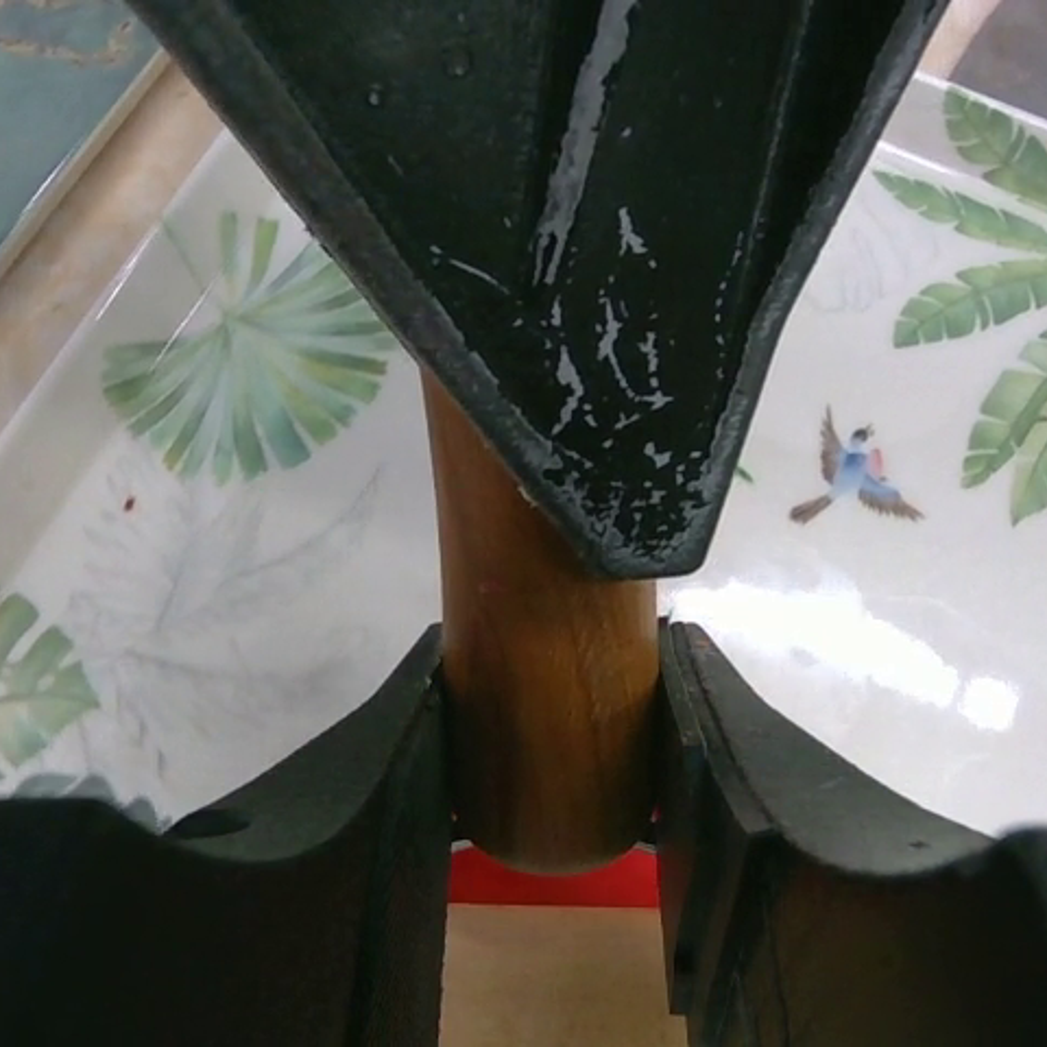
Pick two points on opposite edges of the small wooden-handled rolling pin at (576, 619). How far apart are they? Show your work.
True size ~ 2.5 cm
Edge pixels: (444, 628), (655, 614)
Size in the image = sqrt((655 - 444)**2 + (628 - 614)**2) = 211 px
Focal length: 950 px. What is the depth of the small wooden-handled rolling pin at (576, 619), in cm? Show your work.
Depth = focal length * true size / size in the image = 950 * 2.5 / 211 = 11.3 cm
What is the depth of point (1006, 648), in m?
0.212
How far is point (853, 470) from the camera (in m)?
0.224
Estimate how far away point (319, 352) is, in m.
0.229
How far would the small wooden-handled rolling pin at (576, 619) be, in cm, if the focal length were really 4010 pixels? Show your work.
Depth = focal length * true size / size in the image = 4010 * 2.5 / 211 = 47.5 cm
